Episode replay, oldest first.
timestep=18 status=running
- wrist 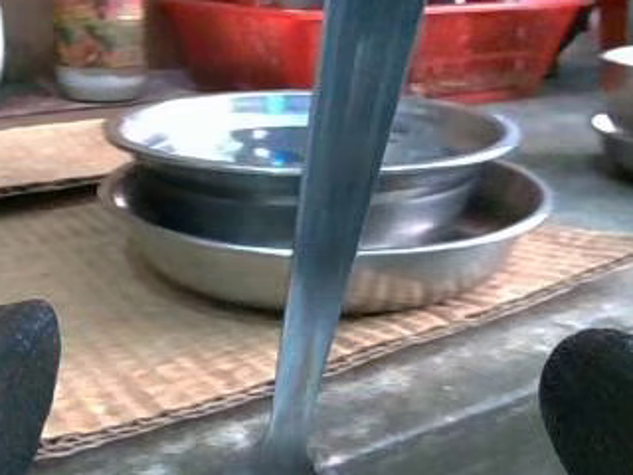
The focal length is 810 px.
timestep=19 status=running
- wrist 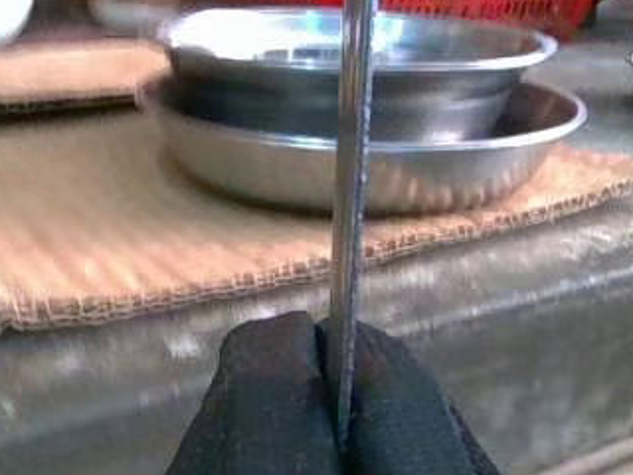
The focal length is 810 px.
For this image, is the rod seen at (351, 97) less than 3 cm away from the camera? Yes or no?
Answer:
No.
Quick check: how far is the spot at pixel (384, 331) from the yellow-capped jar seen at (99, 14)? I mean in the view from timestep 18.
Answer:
45.6 cm.
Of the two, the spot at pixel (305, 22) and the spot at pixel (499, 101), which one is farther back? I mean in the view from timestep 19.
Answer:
The spot at pixel (305, 22).
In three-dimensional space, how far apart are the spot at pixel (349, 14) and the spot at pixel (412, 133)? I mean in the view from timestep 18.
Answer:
29.7 cm.
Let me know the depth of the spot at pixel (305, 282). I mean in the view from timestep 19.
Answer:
23.3 cm.
